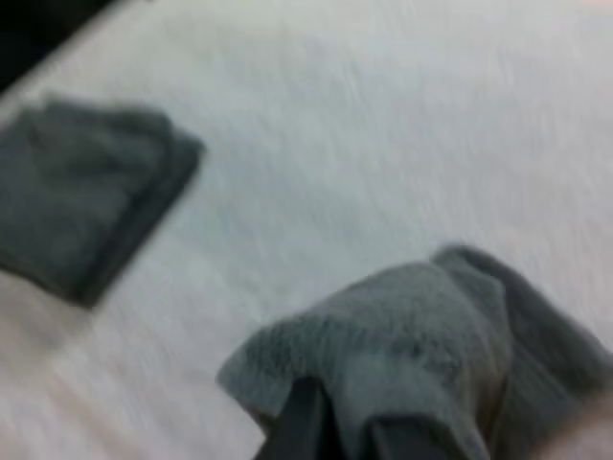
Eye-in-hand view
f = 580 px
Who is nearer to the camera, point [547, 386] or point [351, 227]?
Point [547, 386]
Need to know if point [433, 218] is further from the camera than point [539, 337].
Yes
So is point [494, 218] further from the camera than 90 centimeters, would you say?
No
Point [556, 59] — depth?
About 45.9 centimeters
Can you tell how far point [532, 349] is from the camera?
About 32.6 centimeters
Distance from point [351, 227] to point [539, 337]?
About 14.2 centimeters
